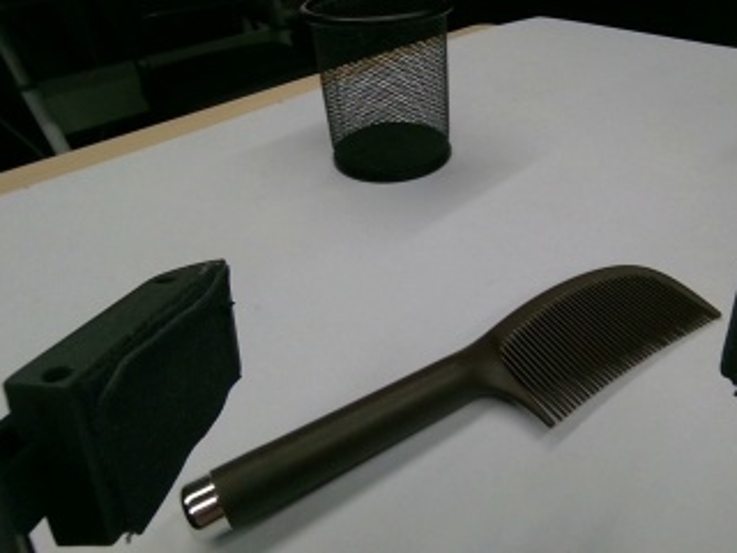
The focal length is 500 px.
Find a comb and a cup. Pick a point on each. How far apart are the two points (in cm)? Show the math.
Comb: pixel (586, 330), depth ≈ 20.6 cm
Cup: pixel (378, 38), depth ≈ 26.7 cm
Difference in the image plane ≈ 17.7 cm
Depth difference = 26.7 - 20.6 = 6.1 cm
Distance = sqrt(difference in the image plane^2 + depth difference^2) = sqrt(17.7^2 + 6.1^2) = 18.7 cm
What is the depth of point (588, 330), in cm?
20.7
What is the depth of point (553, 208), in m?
0.293
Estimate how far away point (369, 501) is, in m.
0.158
